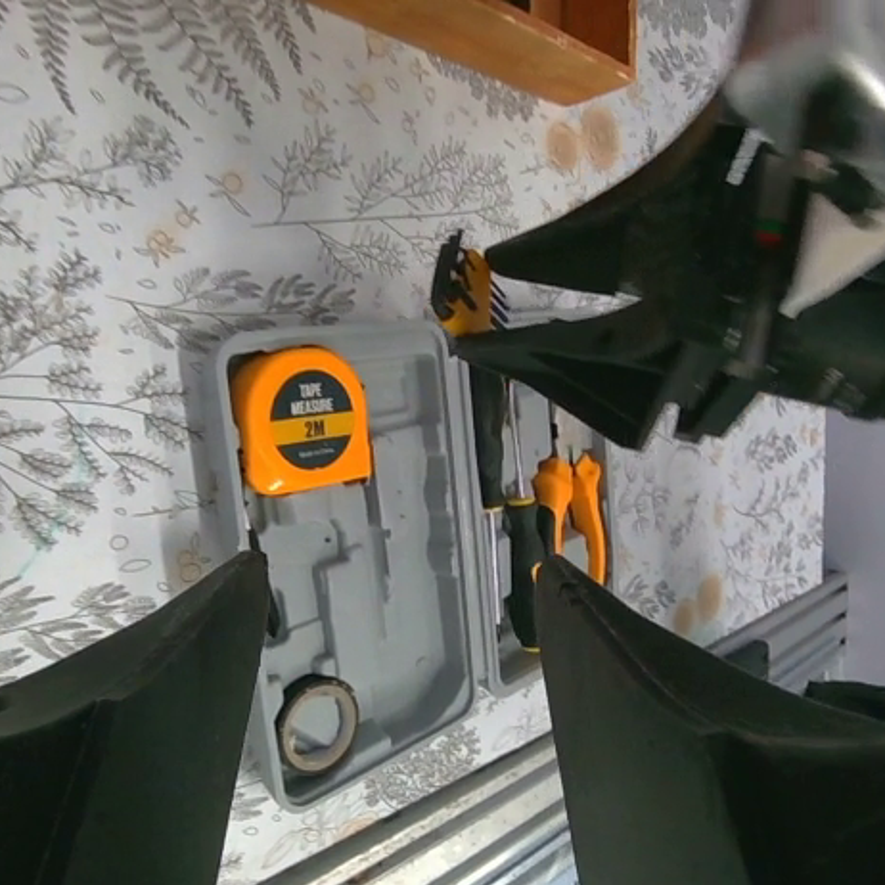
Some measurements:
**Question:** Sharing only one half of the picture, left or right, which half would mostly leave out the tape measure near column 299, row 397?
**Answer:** right

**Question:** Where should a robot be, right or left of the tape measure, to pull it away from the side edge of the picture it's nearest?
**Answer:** right

